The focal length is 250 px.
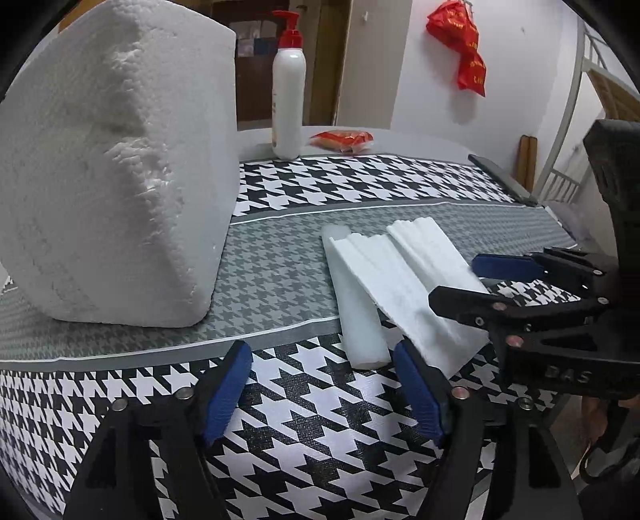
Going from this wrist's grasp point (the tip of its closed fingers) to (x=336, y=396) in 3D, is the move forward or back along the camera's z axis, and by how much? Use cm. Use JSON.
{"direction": "back", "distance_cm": 1.9}

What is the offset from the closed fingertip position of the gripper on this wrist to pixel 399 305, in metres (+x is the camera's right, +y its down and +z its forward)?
(0.048, -0.018, 0.018)

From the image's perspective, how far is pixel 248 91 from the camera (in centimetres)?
263.0

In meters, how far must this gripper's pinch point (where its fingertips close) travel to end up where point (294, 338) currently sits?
0.01

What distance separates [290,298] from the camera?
0.489 ft

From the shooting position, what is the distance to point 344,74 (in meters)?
1.41

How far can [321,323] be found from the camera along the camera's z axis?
0.457 ft

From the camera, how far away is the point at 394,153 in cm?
33.5

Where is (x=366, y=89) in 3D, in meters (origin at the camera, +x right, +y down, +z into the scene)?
(0.287, -1.216, 1.227)

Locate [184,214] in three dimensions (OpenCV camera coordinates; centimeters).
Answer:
(-6.1, -2.8, 9.5)

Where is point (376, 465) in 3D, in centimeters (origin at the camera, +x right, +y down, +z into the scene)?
(2.5, 8.8, 8.9)

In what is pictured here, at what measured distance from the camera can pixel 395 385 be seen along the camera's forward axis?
118mm

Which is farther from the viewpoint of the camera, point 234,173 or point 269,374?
point 234,173

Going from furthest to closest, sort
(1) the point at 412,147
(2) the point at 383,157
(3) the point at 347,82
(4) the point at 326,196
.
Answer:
1. (3) the point at 347,82
2. (1) the point at 412,147
3. (2) the point at 383,157
4. (4) the point at 326,196

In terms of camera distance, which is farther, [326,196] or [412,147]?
[412,147]

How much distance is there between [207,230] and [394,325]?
0.407 feet

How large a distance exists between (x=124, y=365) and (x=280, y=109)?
0.28 m

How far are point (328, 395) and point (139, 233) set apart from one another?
0.11 m

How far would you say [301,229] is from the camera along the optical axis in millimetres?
193

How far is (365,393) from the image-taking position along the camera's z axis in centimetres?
11.5

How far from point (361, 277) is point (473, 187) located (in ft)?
0.94

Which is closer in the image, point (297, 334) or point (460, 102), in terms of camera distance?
point (297, 334)

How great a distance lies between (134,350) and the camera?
0.11m

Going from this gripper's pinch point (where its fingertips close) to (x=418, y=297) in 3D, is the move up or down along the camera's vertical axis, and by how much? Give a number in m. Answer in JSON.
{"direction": "up", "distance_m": 0.022}

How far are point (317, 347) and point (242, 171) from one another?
0.23 m

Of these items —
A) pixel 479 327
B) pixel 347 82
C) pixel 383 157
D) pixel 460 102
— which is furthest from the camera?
pixel 347 82

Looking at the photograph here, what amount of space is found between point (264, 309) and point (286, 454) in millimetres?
83
